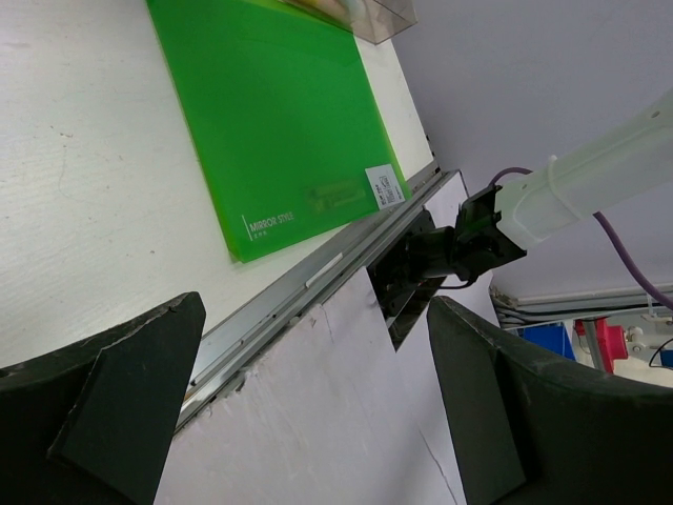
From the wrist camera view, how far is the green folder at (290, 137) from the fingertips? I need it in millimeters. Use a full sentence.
The separation between the fingertips and the green folder at (290, 137) measures 294 mm.
